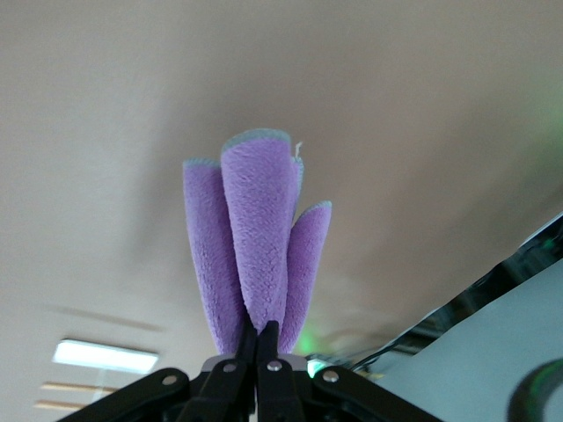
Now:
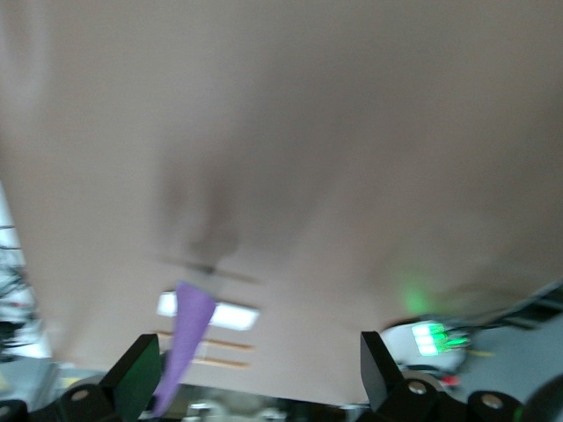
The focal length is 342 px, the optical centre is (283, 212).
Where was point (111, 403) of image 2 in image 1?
on the gripper
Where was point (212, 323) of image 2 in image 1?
[112, 368]
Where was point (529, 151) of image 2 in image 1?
[382, 232]
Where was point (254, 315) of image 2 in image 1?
[154, 359]
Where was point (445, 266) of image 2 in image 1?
[326, 316]
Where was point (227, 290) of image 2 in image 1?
[128, 337]
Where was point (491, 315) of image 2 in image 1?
[367, 353]
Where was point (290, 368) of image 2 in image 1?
hidden
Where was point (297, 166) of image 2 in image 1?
hidden
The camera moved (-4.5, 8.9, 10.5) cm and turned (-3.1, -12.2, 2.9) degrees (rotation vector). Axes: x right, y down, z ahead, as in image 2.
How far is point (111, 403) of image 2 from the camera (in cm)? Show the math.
In image 1: it moves with the camera, so can't triangulate
Depth ≈ 11.4 cm
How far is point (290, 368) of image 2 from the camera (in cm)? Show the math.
In image 1: hidden, so can't triangulate
Depth ≈ 105.2 cm
